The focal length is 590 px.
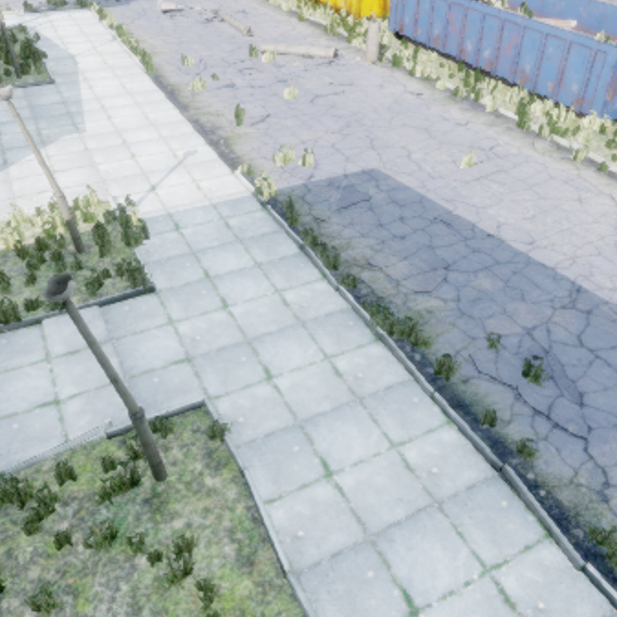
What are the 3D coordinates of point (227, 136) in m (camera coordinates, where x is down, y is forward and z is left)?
(-4.88, 16.64, 2.24)

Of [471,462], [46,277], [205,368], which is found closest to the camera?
[471,462]

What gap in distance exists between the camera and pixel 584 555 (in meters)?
6.88

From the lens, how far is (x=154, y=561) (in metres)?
6.91

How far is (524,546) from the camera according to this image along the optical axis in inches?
275

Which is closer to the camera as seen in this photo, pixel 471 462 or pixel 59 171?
pixel 471 462

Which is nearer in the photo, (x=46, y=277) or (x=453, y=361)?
(x=453, y=361)

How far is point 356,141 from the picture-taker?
16371mm

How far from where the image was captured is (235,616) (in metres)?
6.44

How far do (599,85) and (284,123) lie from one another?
30.4ft

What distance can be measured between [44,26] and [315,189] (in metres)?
19.2

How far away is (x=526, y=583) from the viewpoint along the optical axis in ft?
21.8

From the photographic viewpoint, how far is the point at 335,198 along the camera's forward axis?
13.8 m

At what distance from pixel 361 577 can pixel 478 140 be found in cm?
1322

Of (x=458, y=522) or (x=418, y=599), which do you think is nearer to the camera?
(x=418, y=599)

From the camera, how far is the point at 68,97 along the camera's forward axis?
19018 millimetres

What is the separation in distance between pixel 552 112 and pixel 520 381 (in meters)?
11.9

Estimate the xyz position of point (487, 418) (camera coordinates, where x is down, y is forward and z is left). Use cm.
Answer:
(158, 837, -261)

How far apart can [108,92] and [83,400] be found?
13856mm

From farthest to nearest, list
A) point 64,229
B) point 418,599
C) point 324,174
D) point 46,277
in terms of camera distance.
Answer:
point 324,174, point 64,229, point 46,277, point 418,599

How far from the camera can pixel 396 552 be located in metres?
6.96

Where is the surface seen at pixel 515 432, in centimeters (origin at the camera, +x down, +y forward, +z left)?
(179, 832, -299)

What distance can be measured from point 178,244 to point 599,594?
9.44 metres
